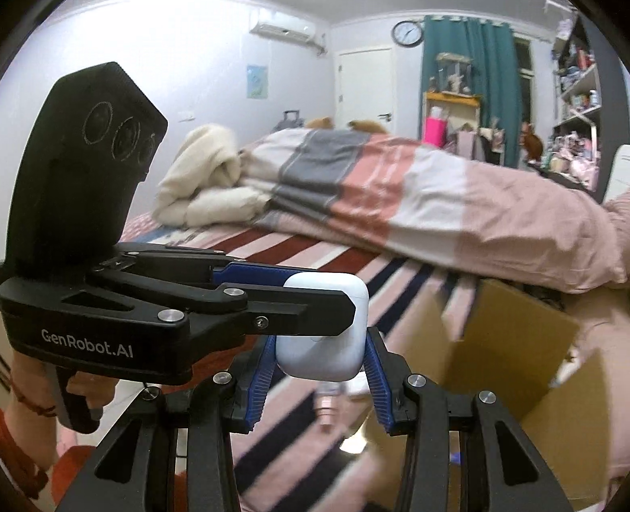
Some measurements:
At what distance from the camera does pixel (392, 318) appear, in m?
Maybe 0.40 m.
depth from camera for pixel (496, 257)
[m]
Roughly 0.42 m.
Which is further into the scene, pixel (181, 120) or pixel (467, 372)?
Pixel (181, 120) is the farther one.
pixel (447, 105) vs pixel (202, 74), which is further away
Pixel (447, 105) is the more distant one.
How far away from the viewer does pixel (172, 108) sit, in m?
Maybe 1.64 m.
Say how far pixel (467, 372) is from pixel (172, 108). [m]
Close to 2.48 m.
